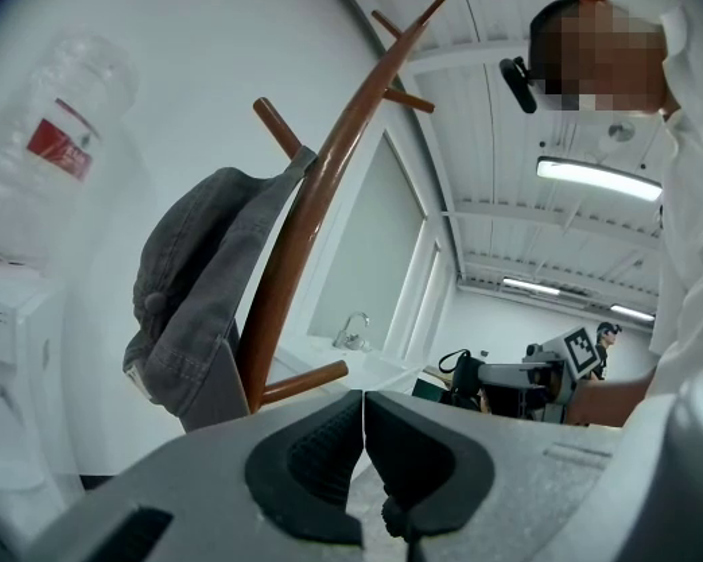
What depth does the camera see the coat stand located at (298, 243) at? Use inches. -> 6.6 in from the camera.
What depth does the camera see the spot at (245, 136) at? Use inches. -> 24.5 in from the camera.
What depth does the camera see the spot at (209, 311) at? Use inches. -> 3.9 in from the camera.
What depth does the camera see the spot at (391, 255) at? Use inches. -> 79.3 in from the camera.
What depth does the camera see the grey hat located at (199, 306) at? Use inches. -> 3.9 in from the camera.
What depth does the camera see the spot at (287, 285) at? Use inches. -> 6.5 in from the camera.
